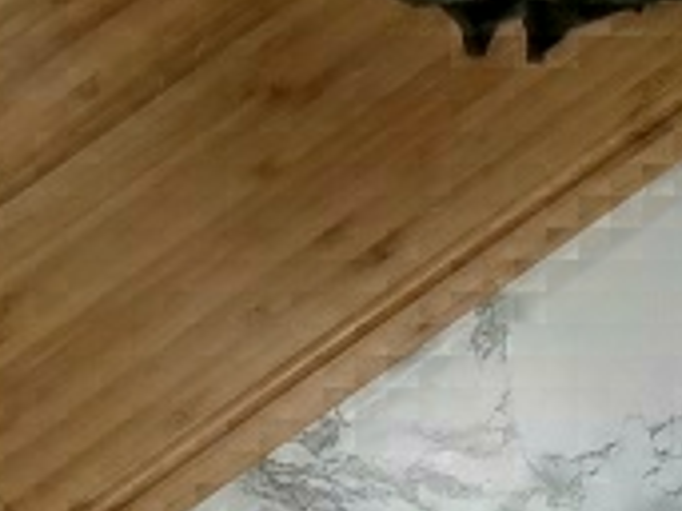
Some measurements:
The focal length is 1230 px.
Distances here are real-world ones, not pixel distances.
I'm wondering how far the point at (29, 165) is from the point at (624, 497).
around 10.1 inches

At what distance from the camera does the point at (217, 145) appear?
around 18.4 inches

Distance of the point at (253, 165) relative to the point at (117, 313)?
around 3.0 inches

Give the 3D distance separating the point at (484, 397) and the point at (660, 237).
around 3.5 inches

The point at (29, 165) is how far from the camera?
around 18.6 inches

